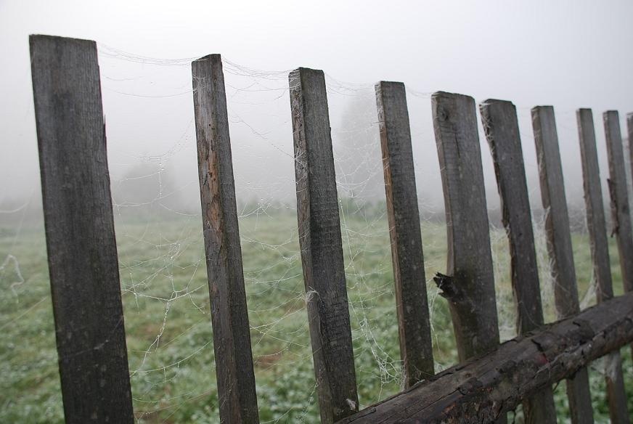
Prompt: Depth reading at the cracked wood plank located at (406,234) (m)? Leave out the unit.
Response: 1.06

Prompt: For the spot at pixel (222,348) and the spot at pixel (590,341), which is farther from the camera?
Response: spot at pixel (590,341)

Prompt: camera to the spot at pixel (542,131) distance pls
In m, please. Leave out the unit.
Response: 1.38

